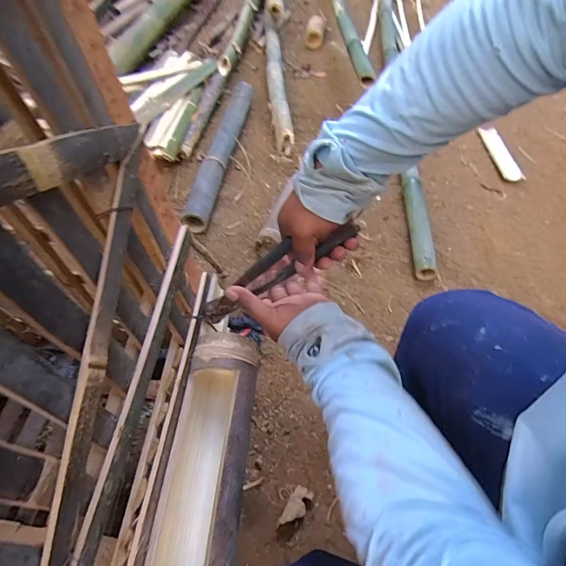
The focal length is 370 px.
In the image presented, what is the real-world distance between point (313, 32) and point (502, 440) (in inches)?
94.85

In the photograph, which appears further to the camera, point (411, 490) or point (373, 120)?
point (373, 120)

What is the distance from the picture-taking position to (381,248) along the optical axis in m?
1.106

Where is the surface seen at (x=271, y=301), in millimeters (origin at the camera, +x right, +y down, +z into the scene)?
(-16, 24, 500)

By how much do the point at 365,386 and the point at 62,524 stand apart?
25.2 cm

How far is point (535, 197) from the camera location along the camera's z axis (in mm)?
1255

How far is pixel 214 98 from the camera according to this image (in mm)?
1759

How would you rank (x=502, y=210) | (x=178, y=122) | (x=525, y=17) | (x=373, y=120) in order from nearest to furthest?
(x=525, y=17) → (x=373, y=120) → (x=502, y=210) → (x=178, y=122)

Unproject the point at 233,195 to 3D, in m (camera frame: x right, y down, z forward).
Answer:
(-0.175, -0.306, 1.301)

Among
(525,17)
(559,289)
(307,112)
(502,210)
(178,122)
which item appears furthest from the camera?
(307,112)

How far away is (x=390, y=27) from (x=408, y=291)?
84.81 inches

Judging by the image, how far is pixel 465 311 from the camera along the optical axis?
0.518m

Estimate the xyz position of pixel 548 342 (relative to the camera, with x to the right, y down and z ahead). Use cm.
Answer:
(32.1, 7.1, 44.7)

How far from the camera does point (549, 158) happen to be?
4.456 feet

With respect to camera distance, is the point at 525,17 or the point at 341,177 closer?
the point at 525,17

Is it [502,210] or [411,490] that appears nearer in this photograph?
[411,490]

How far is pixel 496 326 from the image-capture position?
0.484 meters

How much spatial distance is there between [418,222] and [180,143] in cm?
92.7

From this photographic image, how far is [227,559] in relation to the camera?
334 mm

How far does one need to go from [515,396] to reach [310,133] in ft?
4.590

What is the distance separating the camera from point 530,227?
1162mm

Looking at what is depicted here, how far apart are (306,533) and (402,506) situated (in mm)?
495

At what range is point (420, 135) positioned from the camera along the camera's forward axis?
1.046ft
